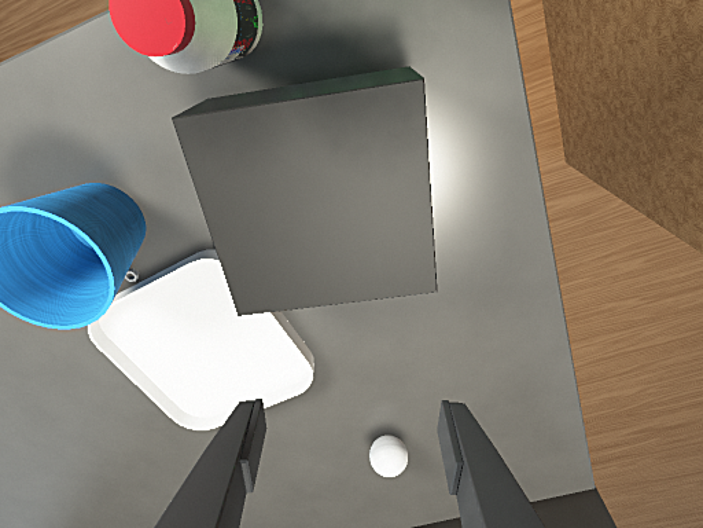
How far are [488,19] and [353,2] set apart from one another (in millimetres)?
86

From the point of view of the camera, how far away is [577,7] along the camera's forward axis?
3.027 ft

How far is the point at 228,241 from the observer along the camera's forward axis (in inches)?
10.90

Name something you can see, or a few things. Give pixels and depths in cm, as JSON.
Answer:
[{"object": "cup", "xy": [61, 260], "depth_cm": 33.1}, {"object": "box", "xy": [316, 190], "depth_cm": 26.0}, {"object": "ball", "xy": [389, 455], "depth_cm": 43.4}, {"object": "bottle", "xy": [188, 30], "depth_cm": 18.3}, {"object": "tray", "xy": [201, 345], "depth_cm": 40.4}]

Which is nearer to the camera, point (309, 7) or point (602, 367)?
point (309, 7)

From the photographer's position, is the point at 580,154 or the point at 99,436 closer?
the point at 99,436

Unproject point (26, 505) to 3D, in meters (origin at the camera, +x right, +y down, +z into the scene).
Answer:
(-0.394, 0.292, 0.529)

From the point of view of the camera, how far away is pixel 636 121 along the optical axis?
844mm

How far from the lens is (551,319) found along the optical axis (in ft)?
1.287

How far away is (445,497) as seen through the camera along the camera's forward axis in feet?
1.701

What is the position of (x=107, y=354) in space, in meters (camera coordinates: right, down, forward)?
(-0.219, 0.081, 0.391)

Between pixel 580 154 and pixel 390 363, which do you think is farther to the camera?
pixel 580 154

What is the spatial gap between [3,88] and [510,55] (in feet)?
1.129

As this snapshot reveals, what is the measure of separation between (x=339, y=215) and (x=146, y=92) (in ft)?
0.536

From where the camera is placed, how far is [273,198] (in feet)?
0.862

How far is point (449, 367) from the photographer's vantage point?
1.378 feet

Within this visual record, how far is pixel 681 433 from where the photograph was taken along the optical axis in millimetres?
1833

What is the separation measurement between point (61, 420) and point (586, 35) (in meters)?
1.129
